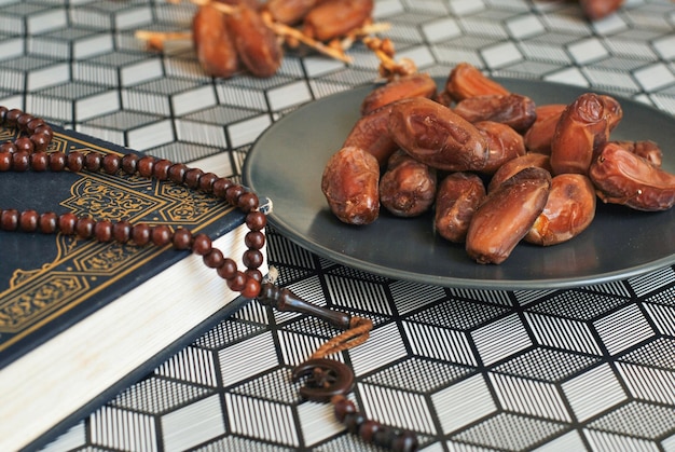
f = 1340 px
the dried date at (437, 135) depth estimate - 0.474 metres
estimated depth of the shiny brown date skin at (507, 216) - 0.455 metres
point (47, 287) camera distance - 0.423 metres
lens-to-point (520, 351) distance - 0.461 metres
point (482, 306) depth - 0.478 metres
dist the shiny brown date skin at (507, 216) to point (520, 351) - 0.047 metres
